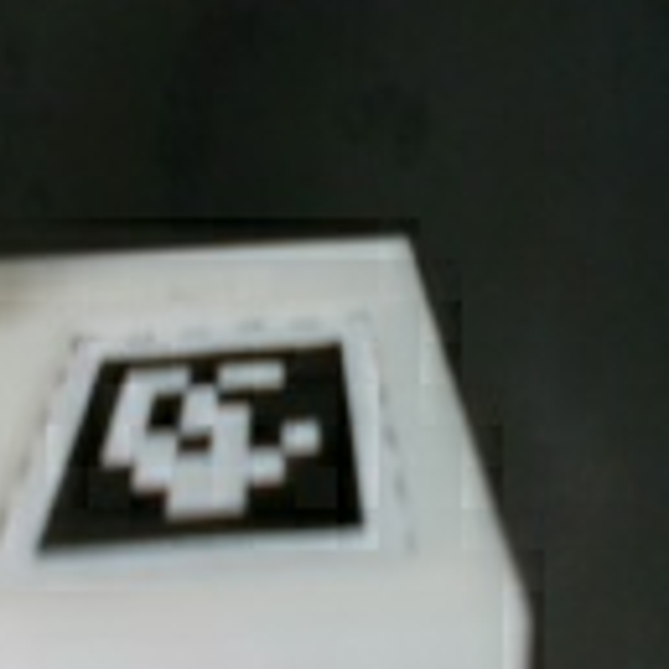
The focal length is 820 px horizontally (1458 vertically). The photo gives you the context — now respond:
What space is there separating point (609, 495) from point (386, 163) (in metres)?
0.050

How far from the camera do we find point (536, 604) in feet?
0.470

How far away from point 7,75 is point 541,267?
0.278 feet

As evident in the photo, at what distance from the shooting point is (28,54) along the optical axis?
0.402 ft

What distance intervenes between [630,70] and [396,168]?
3.6 centimetres

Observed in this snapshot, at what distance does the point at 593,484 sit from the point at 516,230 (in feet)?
0.095

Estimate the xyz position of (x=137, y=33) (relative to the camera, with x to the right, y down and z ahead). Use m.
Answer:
(-0.030, -0.026, 0.123)

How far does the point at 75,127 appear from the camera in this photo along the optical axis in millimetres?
125

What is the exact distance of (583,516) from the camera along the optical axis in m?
0.141

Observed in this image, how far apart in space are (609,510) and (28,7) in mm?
104

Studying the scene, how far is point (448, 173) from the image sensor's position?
0.423 feet

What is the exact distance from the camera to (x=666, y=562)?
5.63 inches

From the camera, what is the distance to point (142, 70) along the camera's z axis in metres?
0.124

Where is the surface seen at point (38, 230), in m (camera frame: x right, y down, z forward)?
(-0.046, -0.009, 0.127)

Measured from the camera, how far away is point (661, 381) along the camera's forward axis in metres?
0.137

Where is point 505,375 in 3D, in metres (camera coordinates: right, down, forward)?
(0.028, 0.004, 0.135)

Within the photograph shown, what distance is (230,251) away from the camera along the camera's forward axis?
0.125 metres
